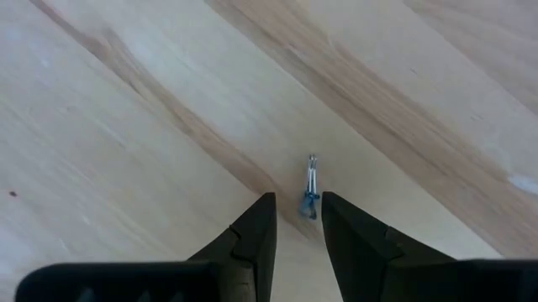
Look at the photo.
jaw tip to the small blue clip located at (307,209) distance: 1 centimeter
